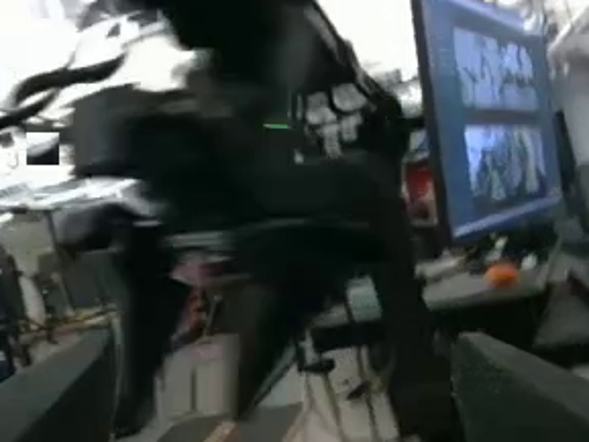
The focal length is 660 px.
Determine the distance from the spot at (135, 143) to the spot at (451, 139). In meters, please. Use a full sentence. The spot at (135, 143) and the spot at (451, 139) are 0.819 m apart.
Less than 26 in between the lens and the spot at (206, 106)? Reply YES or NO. YES.
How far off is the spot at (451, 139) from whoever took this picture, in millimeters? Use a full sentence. The spot at (451, 139) is at a depth of 1009 mm.
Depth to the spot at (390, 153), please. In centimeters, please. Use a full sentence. From the lens, the spot at (390, 153) is about 55.9 cm away.
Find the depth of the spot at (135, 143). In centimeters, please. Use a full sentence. The range from the camera to the spot at (135, 143) is 24.8 cm.
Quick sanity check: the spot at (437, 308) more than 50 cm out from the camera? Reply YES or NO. YES.
